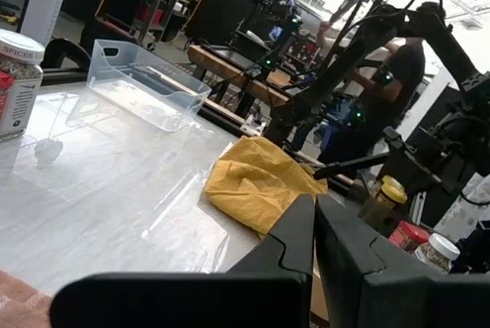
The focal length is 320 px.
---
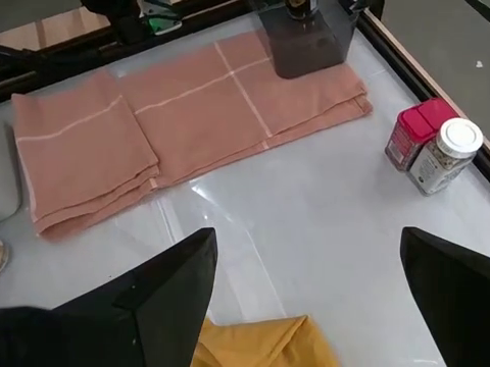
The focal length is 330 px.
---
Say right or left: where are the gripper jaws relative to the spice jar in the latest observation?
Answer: Left
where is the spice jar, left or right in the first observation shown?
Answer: Left
